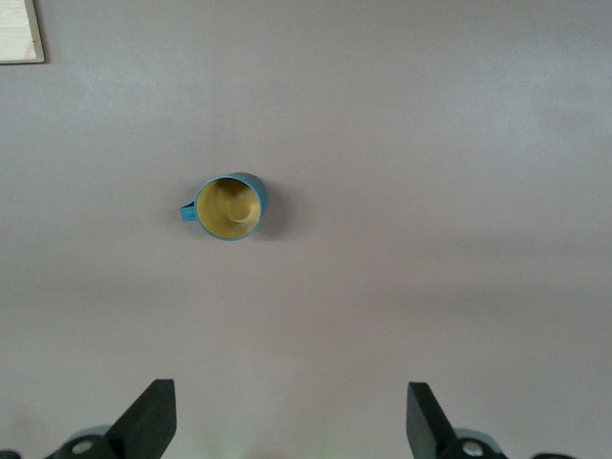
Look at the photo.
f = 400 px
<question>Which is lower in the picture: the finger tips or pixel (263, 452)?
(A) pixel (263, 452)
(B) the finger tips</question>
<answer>A</answer>
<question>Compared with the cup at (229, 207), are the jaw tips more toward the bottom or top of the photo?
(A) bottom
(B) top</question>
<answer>A</answer>
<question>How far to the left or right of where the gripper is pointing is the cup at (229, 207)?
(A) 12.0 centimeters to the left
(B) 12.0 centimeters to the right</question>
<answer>A</answer>
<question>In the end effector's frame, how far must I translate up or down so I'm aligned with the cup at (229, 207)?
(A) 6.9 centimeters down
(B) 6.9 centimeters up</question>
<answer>B</answer>
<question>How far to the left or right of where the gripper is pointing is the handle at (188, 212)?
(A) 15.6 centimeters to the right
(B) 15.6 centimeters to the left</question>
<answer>B</answer>
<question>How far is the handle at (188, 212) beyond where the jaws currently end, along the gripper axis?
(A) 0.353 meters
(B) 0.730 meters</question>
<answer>A</answer>
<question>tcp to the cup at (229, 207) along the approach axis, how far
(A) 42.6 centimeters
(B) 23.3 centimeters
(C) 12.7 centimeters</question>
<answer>A</answer>
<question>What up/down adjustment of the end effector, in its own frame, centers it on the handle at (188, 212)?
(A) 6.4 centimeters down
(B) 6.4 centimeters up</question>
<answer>B</answer>
